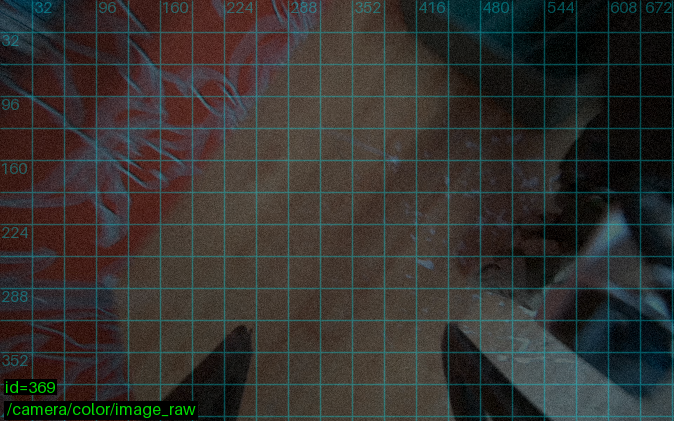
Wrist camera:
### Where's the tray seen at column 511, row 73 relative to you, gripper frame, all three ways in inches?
6.8 in to the right, 3.6 in up and 7.9 in forward.

